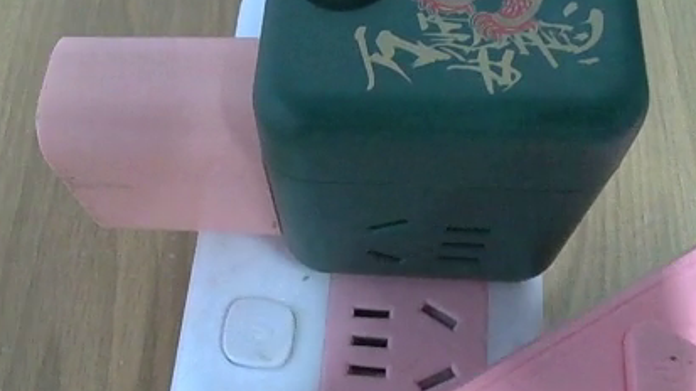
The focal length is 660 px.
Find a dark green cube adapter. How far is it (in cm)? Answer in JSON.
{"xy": [450, 80], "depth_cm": 9.2}
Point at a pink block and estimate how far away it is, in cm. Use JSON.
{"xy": [147, 133], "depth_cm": 11.7}
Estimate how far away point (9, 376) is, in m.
0.181
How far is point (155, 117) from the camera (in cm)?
11.7
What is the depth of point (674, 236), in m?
0.171
